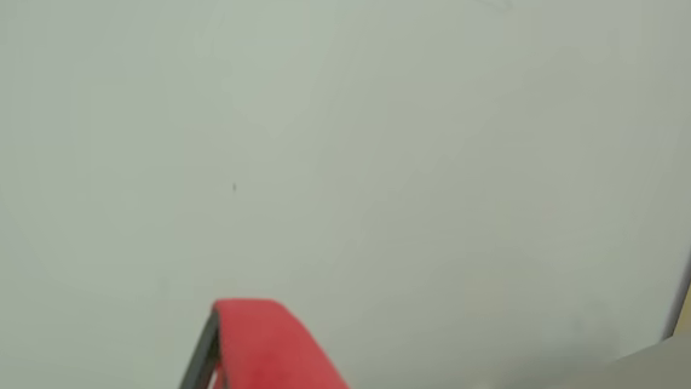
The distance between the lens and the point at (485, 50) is 92.4 centimetres.
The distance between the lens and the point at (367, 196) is 83.0 centimetres.
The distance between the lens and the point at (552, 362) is 129.1 centimetres.
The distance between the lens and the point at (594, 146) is 117.9 centimetres.
